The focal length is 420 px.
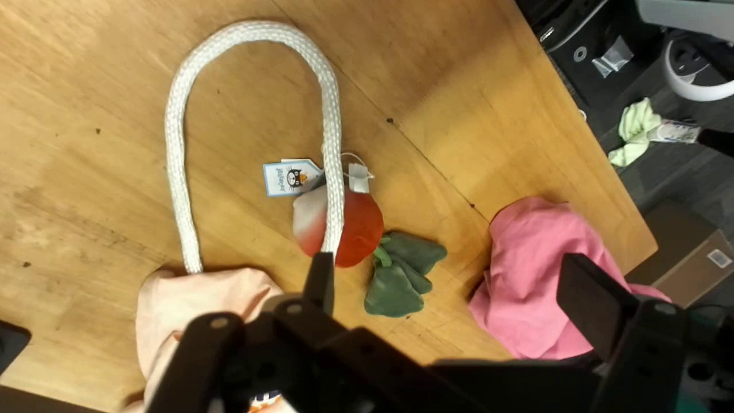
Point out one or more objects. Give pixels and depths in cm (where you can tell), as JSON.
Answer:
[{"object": "toy", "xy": [396, 287], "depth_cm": 43.7}, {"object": "off-white rope", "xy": [178, 172]}]

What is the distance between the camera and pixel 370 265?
467mm

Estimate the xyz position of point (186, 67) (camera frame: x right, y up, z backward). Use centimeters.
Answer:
(-13.4, 10.4, -30.9)

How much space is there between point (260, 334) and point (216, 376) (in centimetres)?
2.3

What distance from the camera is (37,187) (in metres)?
0.333

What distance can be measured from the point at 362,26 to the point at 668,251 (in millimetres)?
2026

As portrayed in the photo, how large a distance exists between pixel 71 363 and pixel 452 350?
0.453 m

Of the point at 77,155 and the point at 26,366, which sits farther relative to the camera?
the point at 26,366

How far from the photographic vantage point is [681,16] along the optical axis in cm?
42.8

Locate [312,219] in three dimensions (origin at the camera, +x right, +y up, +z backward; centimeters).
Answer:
(-4.8, -0.9, -35.7)

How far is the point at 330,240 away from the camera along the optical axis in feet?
1.140

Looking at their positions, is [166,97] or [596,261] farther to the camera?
[596,261]

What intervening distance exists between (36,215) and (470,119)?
1.263 feet

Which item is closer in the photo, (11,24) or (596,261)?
(11,24)

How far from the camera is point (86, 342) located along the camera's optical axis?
421 millimetres

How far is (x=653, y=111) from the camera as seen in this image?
1.692 meters

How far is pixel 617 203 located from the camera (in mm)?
524

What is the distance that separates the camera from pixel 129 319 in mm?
420
